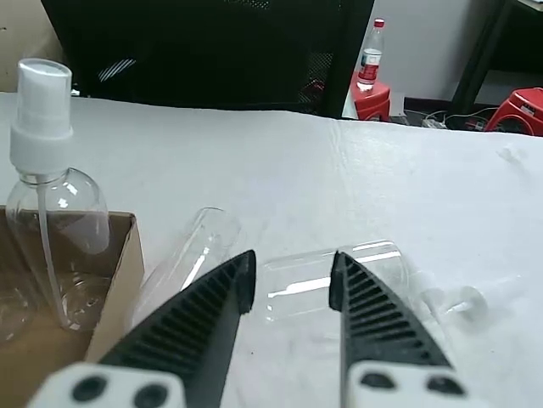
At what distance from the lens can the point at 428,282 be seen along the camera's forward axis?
0.953ft

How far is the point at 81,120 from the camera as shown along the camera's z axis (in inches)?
16.37

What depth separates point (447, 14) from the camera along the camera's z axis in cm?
145.0

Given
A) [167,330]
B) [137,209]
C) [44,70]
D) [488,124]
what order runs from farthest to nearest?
[488,124], [137,209], [44,70], [167,330]

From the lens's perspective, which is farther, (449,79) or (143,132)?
(449,79)

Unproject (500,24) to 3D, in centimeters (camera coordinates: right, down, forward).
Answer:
(79.8, -64.8, 137.9)

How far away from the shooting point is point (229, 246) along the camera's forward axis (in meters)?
0.298

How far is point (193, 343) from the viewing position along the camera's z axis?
0.090 meters

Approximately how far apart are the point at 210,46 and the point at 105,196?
301 millimetres

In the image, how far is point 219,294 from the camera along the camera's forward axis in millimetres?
111

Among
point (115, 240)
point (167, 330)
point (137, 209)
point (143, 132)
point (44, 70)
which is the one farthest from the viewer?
point (143, 132)

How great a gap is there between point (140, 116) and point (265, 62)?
198 mm

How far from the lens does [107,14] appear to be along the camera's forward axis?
0.532 m

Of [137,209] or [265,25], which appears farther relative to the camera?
[265,25]

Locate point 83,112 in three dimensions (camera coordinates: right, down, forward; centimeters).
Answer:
(-21.8, -10.2, 42.9)

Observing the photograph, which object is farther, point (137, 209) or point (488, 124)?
point (488, 124)

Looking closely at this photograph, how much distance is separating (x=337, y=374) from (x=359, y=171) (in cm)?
21.9

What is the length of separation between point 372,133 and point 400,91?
1.332 metres

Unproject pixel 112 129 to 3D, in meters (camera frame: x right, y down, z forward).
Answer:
(-0.177, -0.079, 0.409)

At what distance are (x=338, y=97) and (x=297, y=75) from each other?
0.067 metres

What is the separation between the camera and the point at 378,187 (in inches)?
14.81

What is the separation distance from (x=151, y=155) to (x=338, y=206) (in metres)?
0.190

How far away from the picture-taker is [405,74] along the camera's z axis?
1.610 meters
